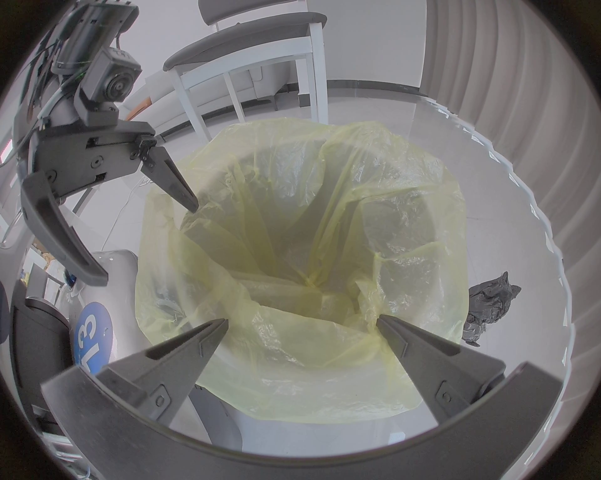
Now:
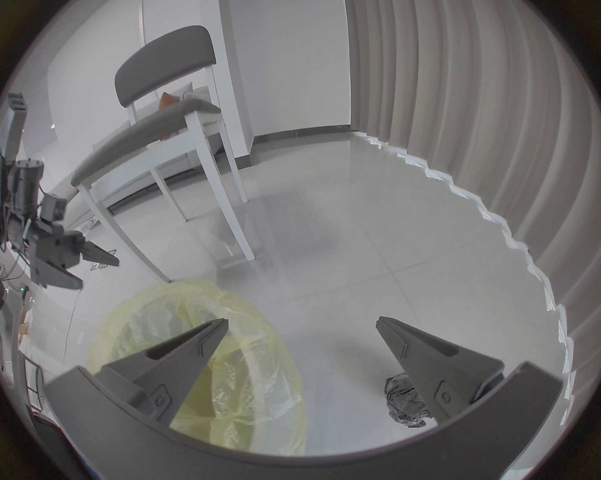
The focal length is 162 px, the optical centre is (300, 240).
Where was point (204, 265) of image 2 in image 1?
hidden
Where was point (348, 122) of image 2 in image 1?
[418, 85]
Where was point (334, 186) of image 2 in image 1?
[404, 136]
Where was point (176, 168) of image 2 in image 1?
[239, 97]
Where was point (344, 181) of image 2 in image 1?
[413, 134]
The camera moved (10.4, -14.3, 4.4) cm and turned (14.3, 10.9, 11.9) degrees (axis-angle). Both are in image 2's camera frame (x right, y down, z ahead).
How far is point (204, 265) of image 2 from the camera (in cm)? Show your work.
In image 1: hidden, so can't triangulate
Depth by eye ≈ 51.3 cm
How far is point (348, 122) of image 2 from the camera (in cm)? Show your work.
In image 1: (418, 85)
Lens distortion: too large to triangulate
Depth by eye ≈ 157.7 cm
